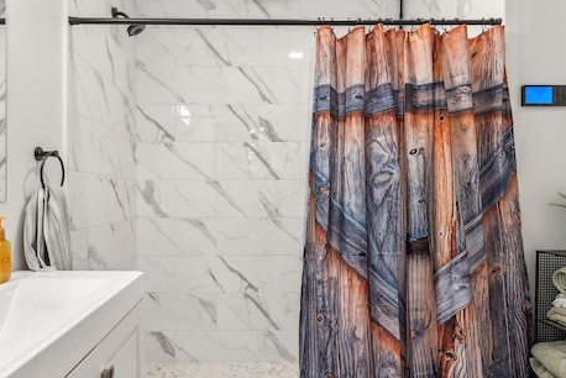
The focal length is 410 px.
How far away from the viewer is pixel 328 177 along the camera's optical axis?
173 centimetres

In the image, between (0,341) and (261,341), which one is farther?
(261,341)

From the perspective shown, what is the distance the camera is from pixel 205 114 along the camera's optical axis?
2.97 metres

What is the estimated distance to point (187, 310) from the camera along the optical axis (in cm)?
292

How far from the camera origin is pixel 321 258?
1721mm

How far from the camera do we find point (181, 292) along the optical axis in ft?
9.59

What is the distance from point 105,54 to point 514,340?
2.54 m

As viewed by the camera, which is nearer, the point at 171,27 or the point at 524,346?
the point at 524,346

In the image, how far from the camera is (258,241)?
299cm

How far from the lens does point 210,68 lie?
2.98 m

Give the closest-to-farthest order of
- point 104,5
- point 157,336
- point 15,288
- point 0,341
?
1. point 0,341
2. point 15,288
3. point 104,5
4. point 157,336

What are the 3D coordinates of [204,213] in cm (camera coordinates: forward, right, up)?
(296, -58, -18)

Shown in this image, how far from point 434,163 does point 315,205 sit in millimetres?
530

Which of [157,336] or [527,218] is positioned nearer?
[527,218]

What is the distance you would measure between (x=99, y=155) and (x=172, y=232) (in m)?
0.91

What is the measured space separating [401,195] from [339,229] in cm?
29

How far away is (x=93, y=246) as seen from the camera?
2.14m

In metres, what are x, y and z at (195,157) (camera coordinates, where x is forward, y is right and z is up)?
(2.96, -0.65, 0.23)

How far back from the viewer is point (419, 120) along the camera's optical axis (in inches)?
70.1

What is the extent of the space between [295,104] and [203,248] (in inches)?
49.6

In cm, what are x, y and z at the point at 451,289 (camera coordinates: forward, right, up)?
(172, 68, -41)

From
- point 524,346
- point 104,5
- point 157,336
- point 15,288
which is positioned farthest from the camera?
point 157,336

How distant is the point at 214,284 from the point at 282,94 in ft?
4.87
